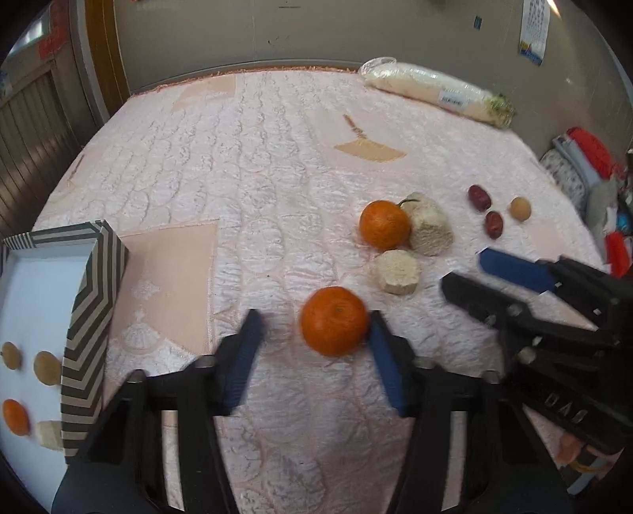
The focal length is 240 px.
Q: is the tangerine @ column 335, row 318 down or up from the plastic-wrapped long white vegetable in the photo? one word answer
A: down
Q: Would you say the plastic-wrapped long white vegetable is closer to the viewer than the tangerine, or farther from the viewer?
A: farther
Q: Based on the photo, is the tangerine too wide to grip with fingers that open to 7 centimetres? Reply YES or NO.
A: NO
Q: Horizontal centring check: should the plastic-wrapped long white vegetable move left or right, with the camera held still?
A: left
